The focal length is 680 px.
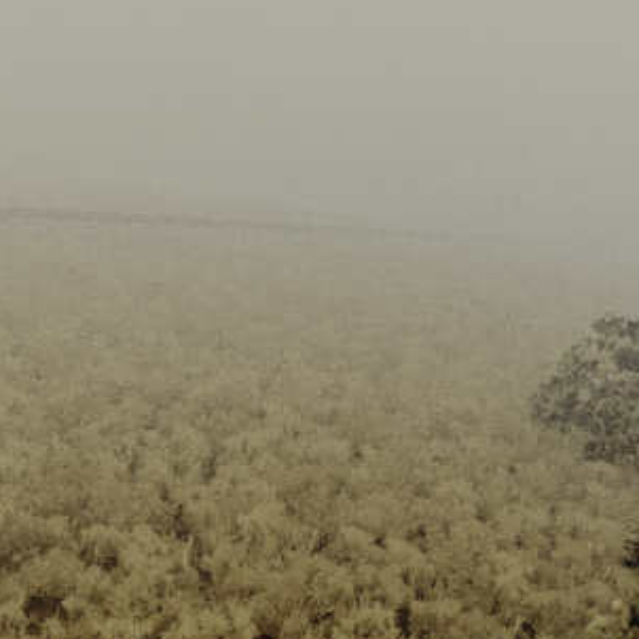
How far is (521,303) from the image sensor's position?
27117 mm

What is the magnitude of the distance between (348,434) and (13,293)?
11479 mm

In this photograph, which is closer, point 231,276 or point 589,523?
point 589,523

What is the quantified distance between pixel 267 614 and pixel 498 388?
10555 mm

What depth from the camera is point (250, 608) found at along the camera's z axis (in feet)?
21.6

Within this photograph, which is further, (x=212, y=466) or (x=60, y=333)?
(x=60, y=333)

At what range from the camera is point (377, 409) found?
12.3 metres

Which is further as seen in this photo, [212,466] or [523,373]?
[523,373]

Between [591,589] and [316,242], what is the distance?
31.5 metres

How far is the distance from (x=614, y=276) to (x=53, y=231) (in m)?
34.4

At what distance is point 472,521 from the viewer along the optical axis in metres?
9.01

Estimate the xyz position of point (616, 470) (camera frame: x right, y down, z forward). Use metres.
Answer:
(5.10, 2.60, 10.94)

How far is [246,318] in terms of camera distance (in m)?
18.7

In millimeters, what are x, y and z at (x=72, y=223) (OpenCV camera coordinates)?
(-10035, -3912, 29878)

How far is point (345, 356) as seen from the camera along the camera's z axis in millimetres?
17361

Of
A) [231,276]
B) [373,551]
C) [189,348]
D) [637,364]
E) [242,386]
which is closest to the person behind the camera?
[373,551]

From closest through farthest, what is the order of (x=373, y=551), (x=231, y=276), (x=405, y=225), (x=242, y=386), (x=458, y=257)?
(x=373, y=551) → (x=242, y=386) → (x=231, y=276) → (x=458, y=257) → (x=405, y=225)

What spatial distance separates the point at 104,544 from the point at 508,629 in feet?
15.3

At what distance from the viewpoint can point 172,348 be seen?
15.3m

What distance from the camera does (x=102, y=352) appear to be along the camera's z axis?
47.7ft

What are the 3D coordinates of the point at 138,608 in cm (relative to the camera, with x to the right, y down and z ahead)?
(-176, 288, 687)
